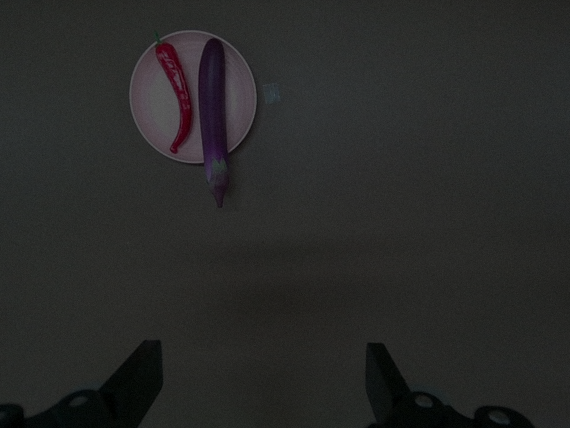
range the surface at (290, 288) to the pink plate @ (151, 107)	37.6 cm.
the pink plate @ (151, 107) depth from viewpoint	55.6 cm.
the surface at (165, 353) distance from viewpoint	62.0 cm.
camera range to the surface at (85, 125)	57.2 cm.
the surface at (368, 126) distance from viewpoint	55.6 cm.
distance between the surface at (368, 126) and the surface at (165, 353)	52.8 cm.
